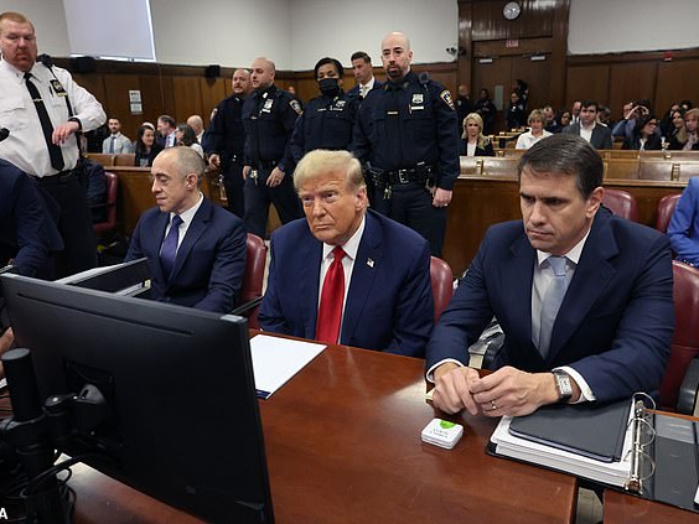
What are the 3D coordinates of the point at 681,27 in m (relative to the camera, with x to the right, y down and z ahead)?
(6.34, -4.48, 10.38)

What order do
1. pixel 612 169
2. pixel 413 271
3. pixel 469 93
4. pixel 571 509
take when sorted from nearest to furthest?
pixel 571 509
pixel 413 271
pixel 612 169
pixel 469 93

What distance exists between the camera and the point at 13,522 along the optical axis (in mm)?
952

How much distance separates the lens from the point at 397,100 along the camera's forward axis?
12.0 ft

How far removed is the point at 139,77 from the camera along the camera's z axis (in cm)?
984

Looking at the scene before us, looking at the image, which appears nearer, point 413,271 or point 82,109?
point 413,271

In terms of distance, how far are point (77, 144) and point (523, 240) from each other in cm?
293

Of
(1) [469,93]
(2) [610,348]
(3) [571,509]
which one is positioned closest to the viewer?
(3) [571,509]

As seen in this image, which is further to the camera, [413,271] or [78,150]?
[78,150]

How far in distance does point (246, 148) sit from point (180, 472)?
4535 mm

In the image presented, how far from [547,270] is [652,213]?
2.48 meters

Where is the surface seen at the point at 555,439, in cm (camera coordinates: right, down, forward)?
(39, 34, 104)

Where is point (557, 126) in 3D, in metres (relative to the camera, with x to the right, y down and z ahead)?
(3.70, -2.41, 9.66)

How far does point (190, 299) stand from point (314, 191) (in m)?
0.92

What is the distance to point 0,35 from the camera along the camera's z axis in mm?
2959

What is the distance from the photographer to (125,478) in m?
0.84

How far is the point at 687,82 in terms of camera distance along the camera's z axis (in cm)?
1066

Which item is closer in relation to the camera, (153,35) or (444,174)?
(444,174)

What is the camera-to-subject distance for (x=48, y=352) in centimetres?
85

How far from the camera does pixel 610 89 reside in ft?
36.4

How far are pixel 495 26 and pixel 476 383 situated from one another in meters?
11.7

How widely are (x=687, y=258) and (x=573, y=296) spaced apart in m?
1.93

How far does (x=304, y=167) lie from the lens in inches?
72.0
